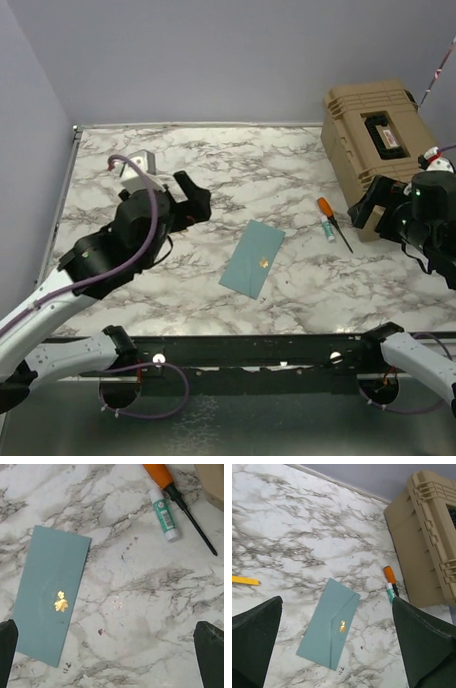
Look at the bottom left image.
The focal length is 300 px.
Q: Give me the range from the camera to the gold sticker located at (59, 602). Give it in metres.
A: Approximately 0.503 m.
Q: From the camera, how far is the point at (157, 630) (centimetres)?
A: The point at (157, 630) sits about 45.0 cm away.
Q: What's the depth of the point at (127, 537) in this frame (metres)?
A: Around 0.476 m.
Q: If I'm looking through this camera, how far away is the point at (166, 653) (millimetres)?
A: It's 442 mm away.
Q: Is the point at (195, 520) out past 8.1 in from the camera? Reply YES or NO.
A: YES
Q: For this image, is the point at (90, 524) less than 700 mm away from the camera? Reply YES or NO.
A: YES
